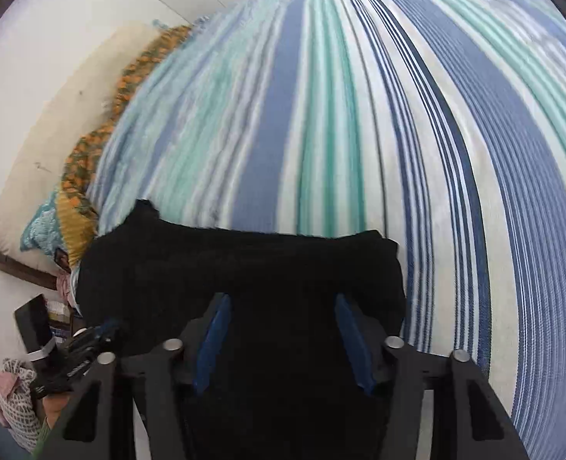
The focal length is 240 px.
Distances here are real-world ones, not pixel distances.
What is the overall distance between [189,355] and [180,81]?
746mm

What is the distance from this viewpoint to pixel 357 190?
148 mm

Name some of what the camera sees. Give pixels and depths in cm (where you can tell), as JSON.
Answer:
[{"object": "pants", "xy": [239, 265], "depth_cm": 14.3}, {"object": "orange patterned blanket", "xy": [123, 98], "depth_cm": 80.5}, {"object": "teal pillow", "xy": [41, 226]}]

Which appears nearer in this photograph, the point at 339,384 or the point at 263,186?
the point at 339,384

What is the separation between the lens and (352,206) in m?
0.145

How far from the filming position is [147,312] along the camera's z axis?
0.207 metres

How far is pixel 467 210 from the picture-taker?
100 mm

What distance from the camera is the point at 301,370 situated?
0.114 meters

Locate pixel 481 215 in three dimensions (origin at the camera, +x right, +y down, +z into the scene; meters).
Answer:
(0.106, -0.009, 0.095)

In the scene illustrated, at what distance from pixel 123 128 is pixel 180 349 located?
899 millimetres

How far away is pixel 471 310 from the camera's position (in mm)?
84

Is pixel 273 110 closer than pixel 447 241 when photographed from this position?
No

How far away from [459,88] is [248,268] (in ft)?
0.676

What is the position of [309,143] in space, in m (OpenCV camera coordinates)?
(0.022, -0.072, 0.188)

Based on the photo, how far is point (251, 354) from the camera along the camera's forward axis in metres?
0.130

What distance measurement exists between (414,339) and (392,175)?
0.317ft

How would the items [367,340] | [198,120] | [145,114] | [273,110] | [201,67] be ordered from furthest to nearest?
[145,114]
[201,67]
[198,120]
[273,110]
[367,340]

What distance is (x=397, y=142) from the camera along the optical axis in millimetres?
141
